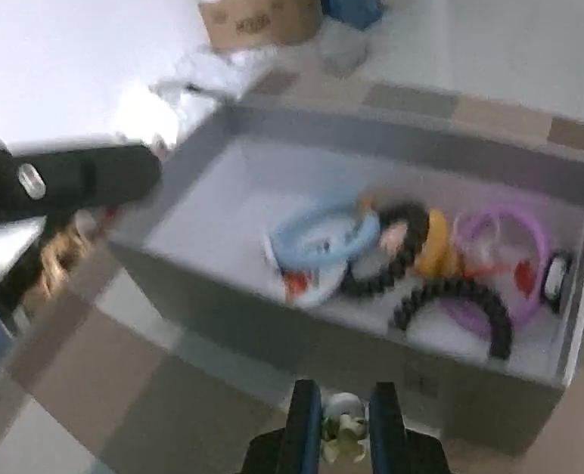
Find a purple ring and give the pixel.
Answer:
[504, 227]

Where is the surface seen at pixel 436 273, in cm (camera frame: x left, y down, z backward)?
(-6.3, 1.6, -19.6)

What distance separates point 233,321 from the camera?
174mm

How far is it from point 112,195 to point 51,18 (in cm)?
98.5

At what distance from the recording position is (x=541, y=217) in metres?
0.173

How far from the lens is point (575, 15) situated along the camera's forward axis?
121.2 cm

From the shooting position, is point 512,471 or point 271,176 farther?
point 271,176

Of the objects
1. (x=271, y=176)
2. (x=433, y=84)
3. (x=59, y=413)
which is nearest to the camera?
(x=59, y=413)

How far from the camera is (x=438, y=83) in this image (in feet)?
3.489

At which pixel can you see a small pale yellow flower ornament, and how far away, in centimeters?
[343, 427], 11.0 centimeters

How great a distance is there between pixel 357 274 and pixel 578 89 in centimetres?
105.7

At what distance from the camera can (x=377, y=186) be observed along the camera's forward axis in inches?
8.70

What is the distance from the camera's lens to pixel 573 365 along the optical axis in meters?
0.101

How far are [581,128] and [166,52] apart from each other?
1.081 metres

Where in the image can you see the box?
[334,310]

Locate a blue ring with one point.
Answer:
(327, 234)

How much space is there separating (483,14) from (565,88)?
490 mm

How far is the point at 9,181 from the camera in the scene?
8.8 centimetres

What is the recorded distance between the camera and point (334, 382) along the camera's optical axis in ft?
0.558

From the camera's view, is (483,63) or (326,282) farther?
(483,63)

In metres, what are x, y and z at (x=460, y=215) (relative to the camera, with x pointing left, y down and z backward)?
(-0.075, -0.011, -0.200)
